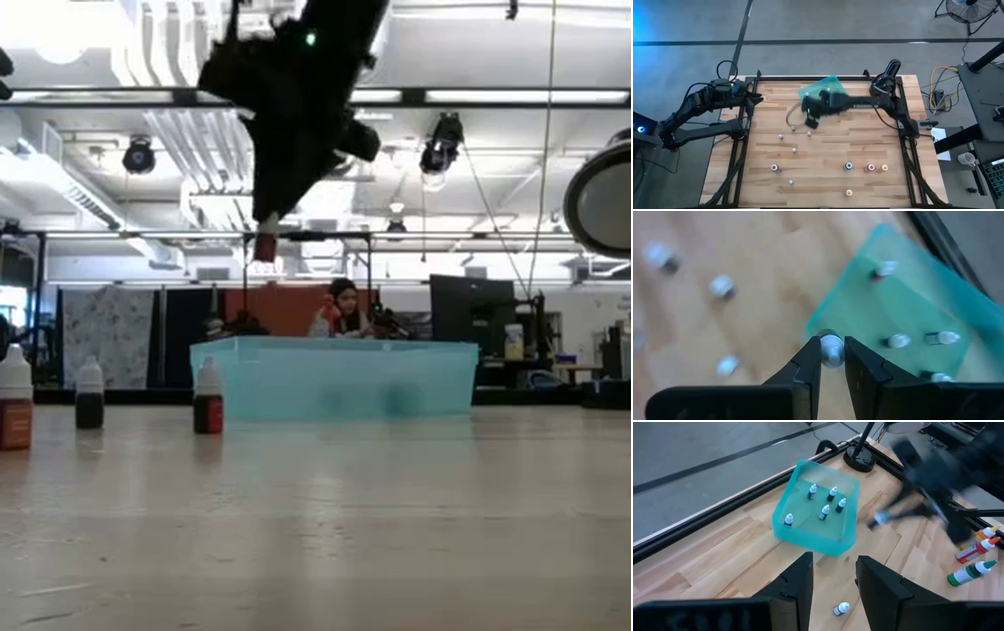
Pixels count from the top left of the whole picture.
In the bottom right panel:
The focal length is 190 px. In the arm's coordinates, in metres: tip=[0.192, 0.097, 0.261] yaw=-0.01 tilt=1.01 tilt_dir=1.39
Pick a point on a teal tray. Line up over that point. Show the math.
Teal tray: pixel (818, 517)
Going straight down, the gripper lands at: (784, 630)
Gap right in the image ~ 0.052 m
Gap up in the image ~ 0.246 m
Image right, in the arm's axes = (cos(yaw), sin(yaw)) = (cos(-0.01), sin(-0.01)) = (1.000, -0.010)
Image up, in the arm's axes = (-sin(yaw), cos(yaw)) = (0.010, 1.000)
Move = gap right * image right + gap up * image up = 0.052 * (1.000, -0.010) + 0.246 * (0.010, 1.000) = (0.054, 0.245) m
Goal = tip + move = (0.192, 0.097) + (0.054, 0.245) = (0.246, 0.342) m
Length of the move = sqrt(0.054**2 + 0.245**2) = 0.251 m
Lined up before the move (within 0.02 m)? 0.251 >= 0.02, so no
